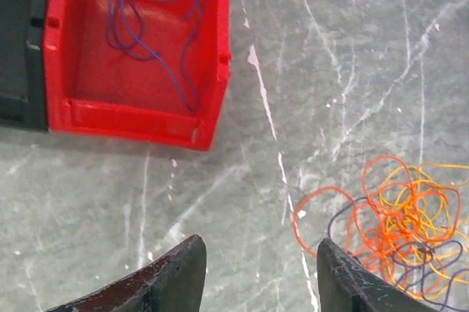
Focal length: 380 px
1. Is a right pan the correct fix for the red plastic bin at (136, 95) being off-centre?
No
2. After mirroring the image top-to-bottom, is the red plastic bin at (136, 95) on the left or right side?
Left
